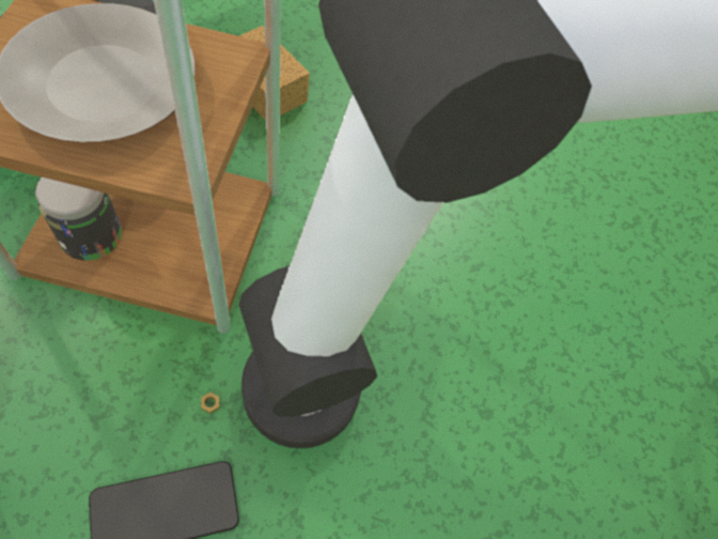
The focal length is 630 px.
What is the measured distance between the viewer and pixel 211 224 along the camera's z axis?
549mm

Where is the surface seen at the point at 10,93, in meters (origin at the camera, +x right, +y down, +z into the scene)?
(-0.305, -0.154, 0.549)

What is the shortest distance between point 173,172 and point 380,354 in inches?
13.30

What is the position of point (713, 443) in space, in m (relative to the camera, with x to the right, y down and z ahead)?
(0.418, 0.205, 0.755)

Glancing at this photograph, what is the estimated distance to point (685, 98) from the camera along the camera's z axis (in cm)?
35.9

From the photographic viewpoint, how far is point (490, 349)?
781 mm

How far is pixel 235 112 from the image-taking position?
592 mm

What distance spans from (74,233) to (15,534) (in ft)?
1.023

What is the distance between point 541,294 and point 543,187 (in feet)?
0.578

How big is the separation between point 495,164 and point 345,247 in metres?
0.121

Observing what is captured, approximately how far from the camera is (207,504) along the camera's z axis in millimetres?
649

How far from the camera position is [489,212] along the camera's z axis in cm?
88.3

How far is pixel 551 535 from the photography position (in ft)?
2.238

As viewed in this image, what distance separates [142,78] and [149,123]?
7.4cm

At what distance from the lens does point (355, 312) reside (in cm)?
47.7

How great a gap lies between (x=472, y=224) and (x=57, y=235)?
52.2cm

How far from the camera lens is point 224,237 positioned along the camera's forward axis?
31.29 inches

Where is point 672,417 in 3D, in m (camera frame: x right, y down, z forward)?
(0.375, 0.177, 0.765)
